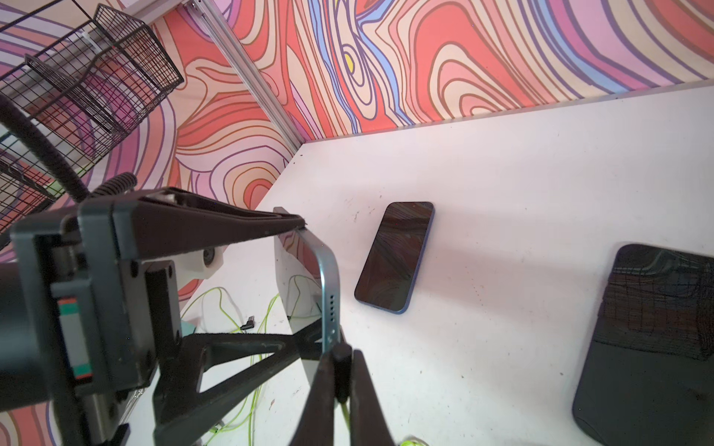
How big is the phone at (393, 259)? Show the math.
Physical size ~ 15.1 cm
Endpoints: (378, 307), (412, 201)
Size in the image = sqrt((412 - 378)**2 + (307 - 201)**2) = 111 px
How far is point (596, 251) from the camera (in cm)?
22.7
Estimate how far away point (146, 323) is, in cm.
11.3
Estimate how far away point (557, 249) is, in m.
0.243
